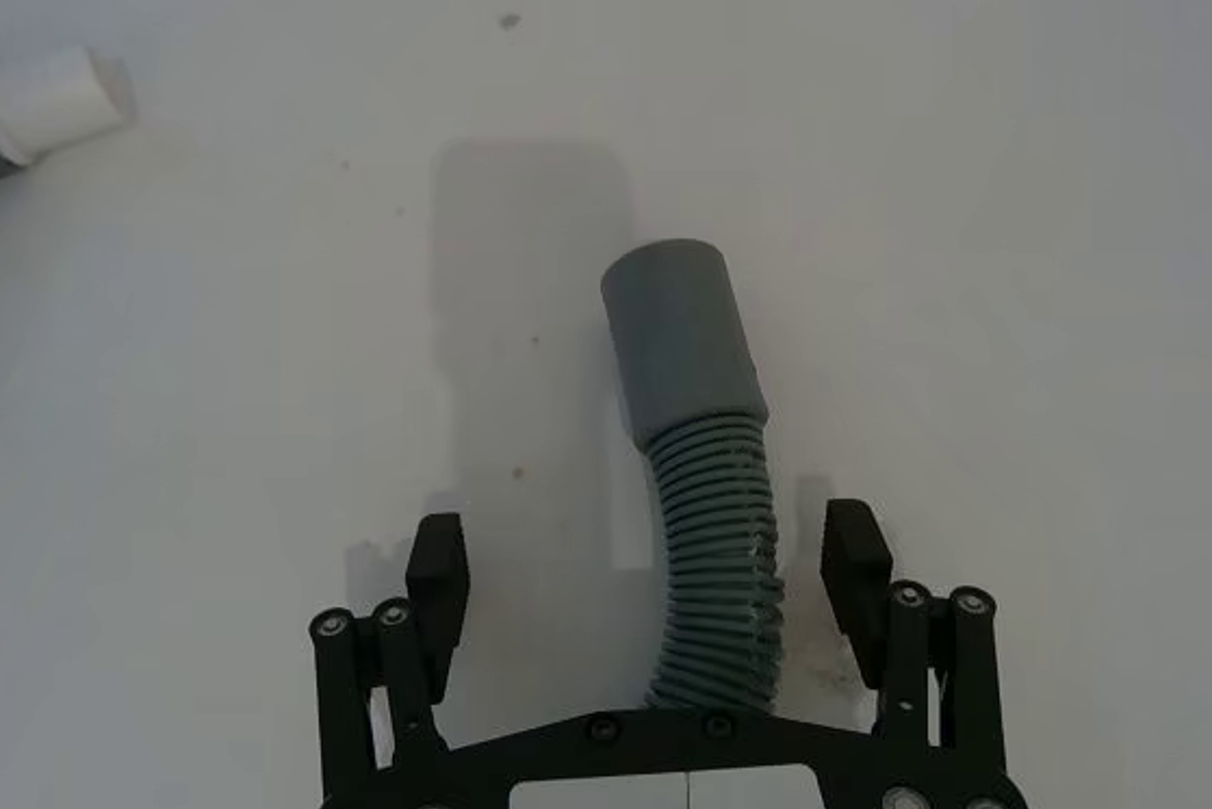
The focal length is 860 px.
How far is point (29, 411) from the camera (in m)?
0.203
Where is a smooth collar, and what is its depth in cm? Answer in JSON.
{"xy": [681, 332], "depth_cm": 16.9}
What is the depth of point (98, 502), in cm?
19.7
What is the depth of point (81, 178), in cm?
22.0
